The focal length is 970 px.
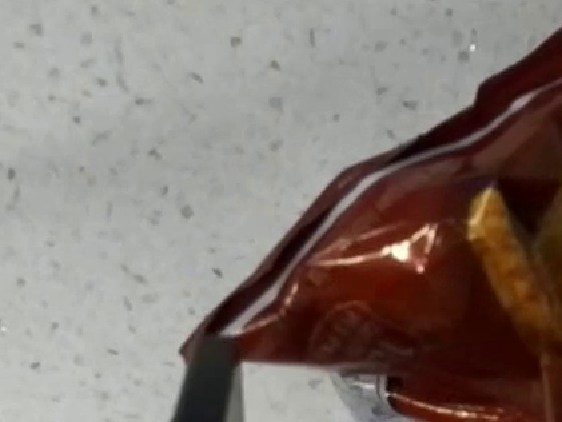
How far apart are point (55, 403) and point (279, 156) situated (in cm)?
9.2

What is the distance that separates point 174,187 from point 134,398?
0.06 meters

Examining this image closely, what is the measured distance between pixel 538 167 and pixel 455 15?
0.05 meters

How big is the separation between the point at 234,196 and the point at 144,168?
0.070ft

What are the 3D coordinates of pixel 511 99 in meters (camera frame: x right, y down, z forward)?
(0.043, -0.021, 0.180)

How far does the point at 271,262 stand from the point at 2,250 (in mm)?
90

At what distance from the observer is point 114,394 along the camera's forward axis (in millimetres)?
250

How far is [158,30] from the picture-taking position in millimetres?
212

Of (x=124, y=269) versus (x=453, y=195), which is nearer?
(x=453, y=195)

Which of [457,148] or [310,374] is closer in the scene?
[457,148]

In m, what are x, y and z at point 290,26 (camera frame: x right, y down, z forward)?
(0.002, -0.039, 0.208)

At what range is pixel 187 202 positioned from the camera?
227 mm

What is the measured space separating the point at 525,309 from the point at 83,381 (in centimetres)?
13.0

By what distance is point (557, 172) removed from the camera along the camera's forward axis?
168 mm

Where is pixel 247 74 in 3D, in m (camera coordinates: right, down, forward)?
(-0.007, -0.029, 0.213)

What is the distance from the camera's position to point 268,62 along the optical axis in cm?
21.1

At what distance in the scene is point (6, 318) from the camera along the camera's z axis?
0.804ft

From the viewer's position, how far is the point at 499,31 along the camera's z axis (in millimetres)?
202

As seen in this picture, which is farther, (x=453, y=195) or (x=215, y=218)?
(x=215, y=218)

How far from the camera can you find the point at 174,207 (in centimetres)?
22.7

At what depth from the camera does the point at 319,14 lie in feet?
0.68
